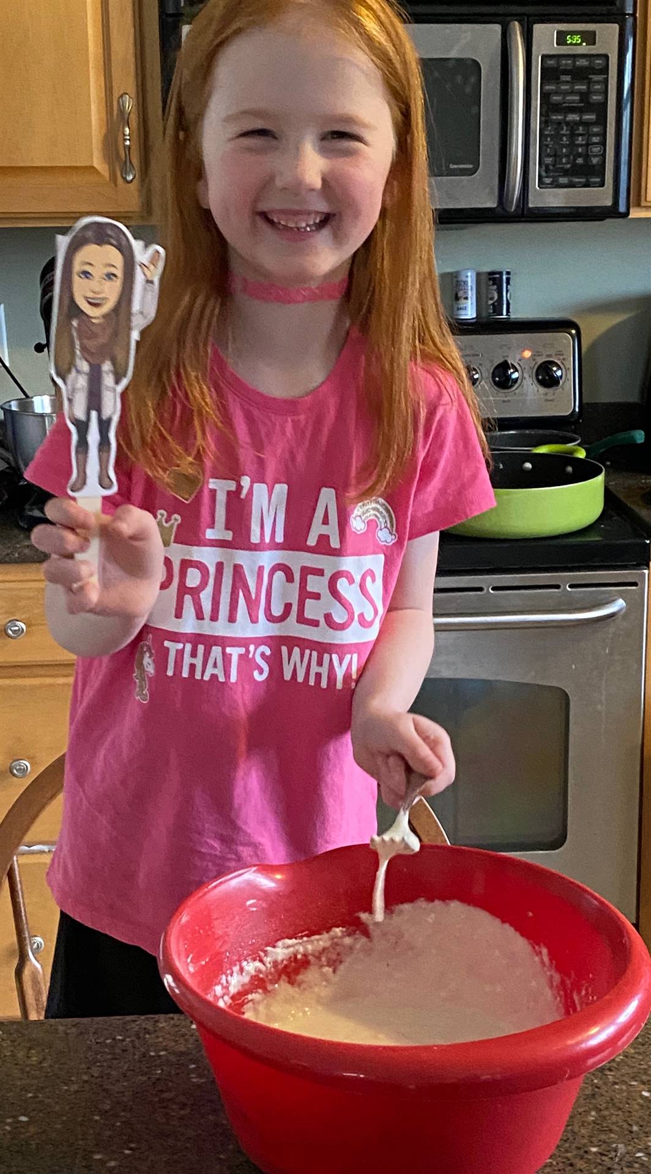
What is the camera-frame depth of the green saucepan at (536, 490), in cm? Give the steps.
Opposite edges: (452, 527), (590, 526)
Actual size across the line of sight: about 22.9 cm
Size in pixels = sqrt((590 - 452)^2 + (527 - 526)^2) = 138 px
Focal length: about 1160 px
Distance = focal length * actual size / size in pixels = 1160 * 22.9 / 138 = 192.5 cm
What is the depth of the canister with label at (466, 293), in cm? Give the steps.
Opposite edges: (464, 270), (465, 323)
Actual size across the line of sight: about 11.2 cm
Size in pixels = sqrt((465 - 464)^2 + (323 - 270)^2) = 53 px
Distance = focal length * actual size / size in pixels = 1160 * 11.2 / 53 = 245.1 cm
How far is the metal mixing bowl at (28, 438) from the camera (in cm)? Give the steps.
Opposite edges: (24, 397), (24, 473)
Actual size across the line of sight: about 12.8 cm
Size in pixels = 473 - 397 = 76 px
Distance = focal length * actual size / size in pixels = 1160 * 12.8 / 76 = 195.4 cm
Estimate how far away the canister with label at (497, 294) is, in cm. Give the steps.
Opposite edges: (499, 270), (499, 318)
Actual size across the line of sight: about 10.3 cm
Size in pixels = 318 - 270 = 48 px
Distance = focal length * actual size / size in pixels = 1160 * 10.3 / 48 = 248.9 cm
